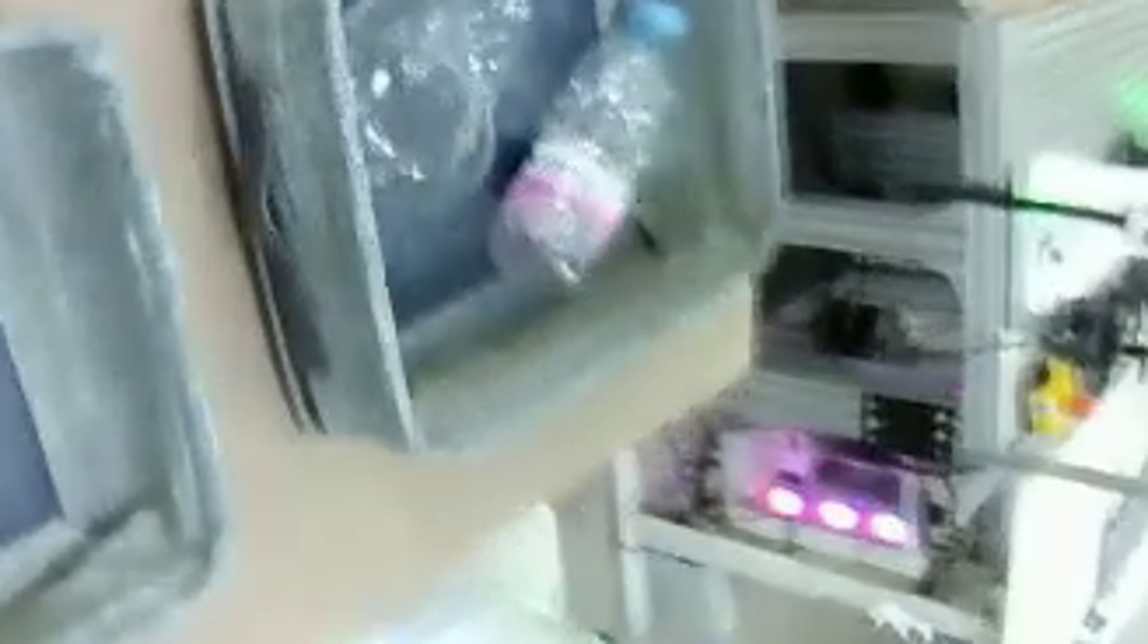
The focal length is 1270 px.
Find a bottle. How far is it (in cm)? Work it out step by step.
Pixel: (565, 208)
Endpoints: (548, 116), (648, 166)
Apparent size = sqrt((648 - 548)**2 + (166 - 116)**2) = 112 px
Physical size ~ 5.7 cm
Depth = focal length * physical size / apparent size = 1270 * 5.7 / 112 = 64.6 cm
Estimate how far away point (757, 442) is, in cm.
248.0
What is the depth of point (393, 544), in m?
0.629
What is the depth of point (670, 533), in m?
2.231
